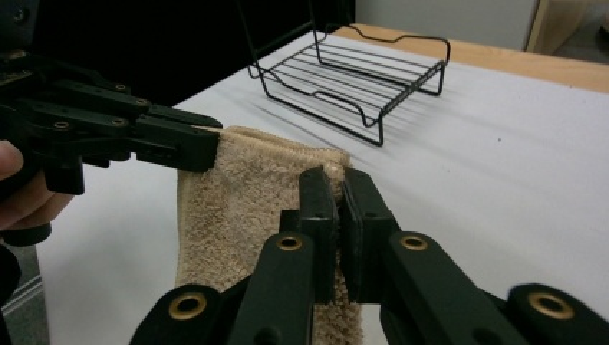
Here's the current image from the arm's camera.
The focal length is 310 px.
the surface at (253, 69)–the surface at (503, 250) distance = 0.43m
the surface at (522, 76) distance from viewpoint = 0.35m
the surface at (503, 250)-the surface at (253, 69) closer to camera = The surface at (503, 250)
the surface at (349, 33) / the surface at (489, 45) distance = 1.05m
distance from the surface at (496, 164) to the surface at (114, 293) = 0.34m
